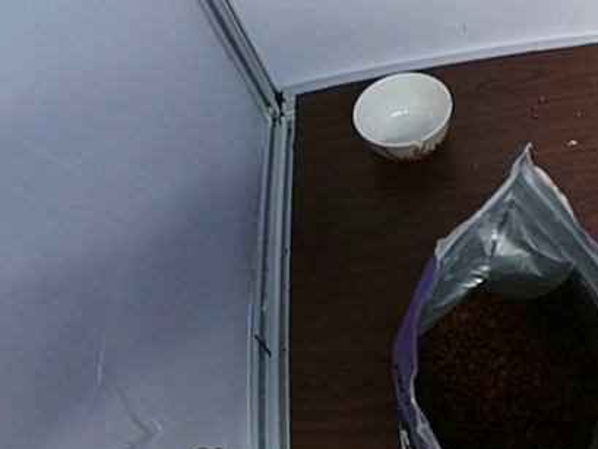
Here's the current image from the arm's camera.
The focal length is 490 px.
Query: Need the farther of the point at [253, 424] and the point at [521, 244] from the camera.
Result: The point at [253, 424].
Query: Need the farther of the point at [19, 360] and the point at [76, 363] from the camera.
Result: The point at [76, 363].
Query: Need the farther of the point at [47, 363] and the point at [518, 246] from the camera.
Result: The point at [47, 363].
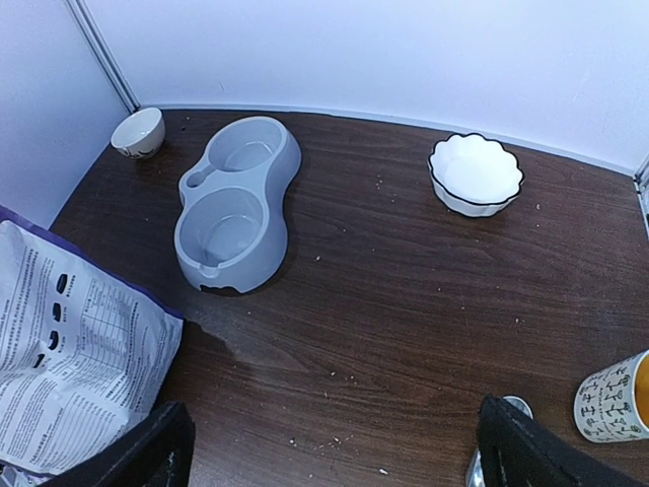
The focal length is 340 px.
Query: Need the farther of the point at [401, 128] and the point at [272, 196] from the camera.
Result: The point at [401, 128].
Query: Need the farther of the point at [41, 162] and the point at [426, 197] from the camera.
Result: The point at [41, 162].
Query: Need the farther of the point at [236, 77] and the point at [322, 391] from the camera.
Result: The point at [236, 77].
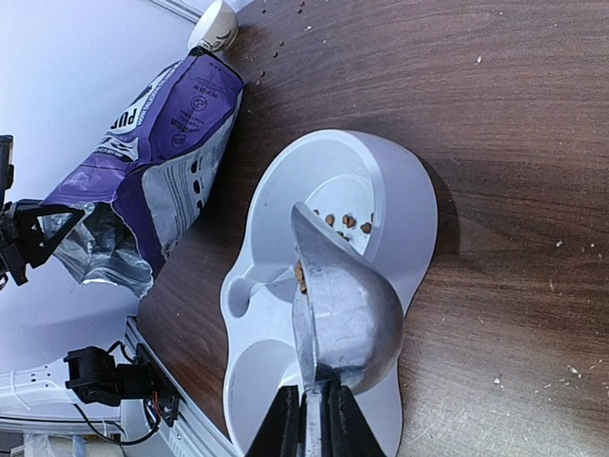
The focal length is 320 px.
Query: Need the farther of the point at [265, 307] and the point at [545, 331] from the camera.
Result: The point at [265, 307].
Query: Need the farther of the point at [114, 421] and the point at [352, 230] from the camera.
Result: The point at [114, 421].
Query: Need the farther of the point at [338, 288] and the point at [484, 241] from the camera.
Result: The point at [484, 241].
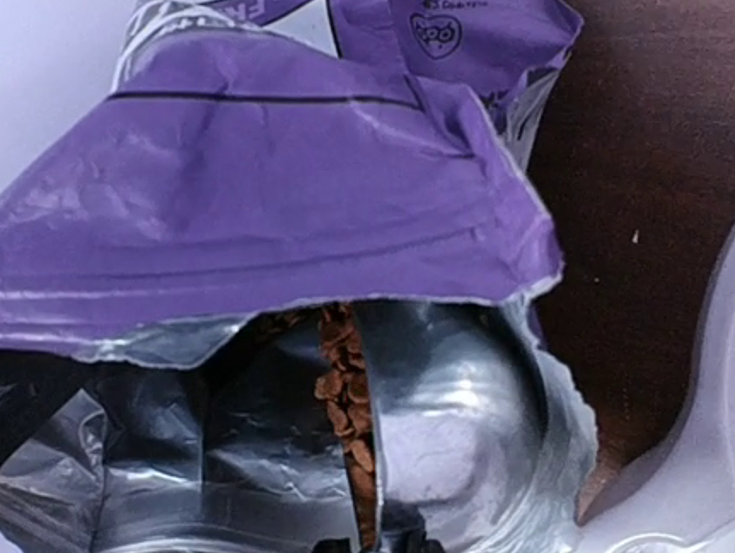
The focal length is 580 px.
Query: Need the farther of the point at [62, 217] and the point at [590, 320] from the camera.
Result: The point at [590, 320].
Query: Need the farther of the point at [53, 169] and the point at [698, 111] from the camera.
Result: The point at [698, 111].
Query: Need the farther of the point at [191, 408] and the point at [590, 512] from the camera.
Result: The point at [191, 408].
